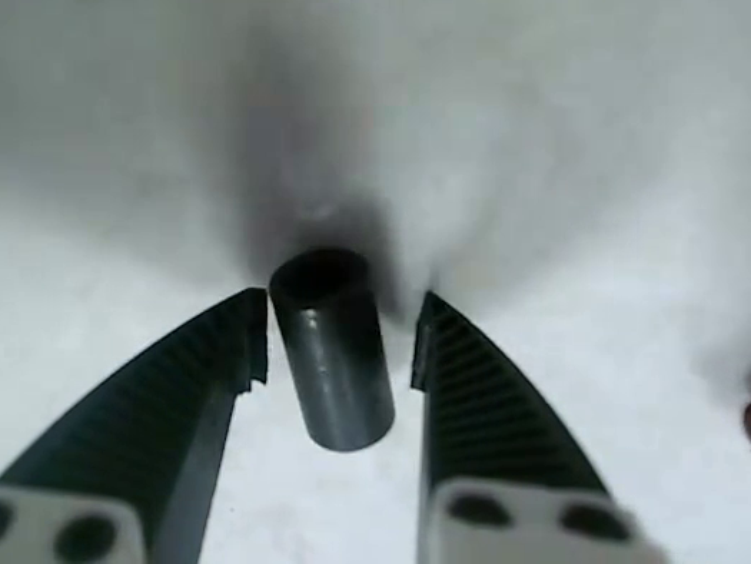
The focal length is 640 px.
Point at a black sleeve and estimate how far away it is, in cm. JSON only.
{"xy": [332, 365], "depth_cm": 11.7}
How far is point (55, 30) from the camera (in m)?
0.099
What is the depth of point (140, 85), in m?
0.102
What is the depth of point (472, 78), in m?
0.094
